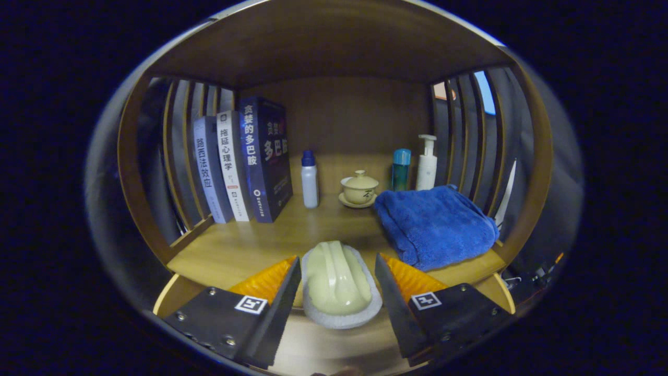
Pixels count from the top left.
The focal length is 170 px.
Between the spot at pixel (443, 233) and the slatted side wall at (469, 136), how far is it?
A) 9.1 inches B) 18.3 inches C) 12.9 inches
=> A)
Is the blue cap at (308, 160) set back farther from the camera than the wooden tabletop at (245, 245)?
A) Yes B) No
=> A)
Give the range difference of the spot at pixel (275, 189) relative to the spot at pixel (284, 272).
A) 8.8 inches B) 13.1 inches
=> A)
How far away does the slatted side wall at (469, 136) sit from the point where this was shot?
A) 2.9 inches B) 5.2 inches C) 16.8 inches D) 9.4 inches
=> D)
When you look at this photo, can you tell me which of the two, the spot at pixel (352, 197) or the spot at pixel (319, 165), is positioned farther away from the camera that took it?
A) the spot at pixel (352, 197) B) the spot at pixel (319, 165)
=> B)
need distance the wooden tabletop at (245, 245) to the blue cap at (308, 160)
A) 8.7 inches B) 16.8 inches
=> A)
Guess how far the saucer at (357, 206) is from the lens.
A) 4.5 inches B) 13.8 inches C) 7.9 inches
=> B)
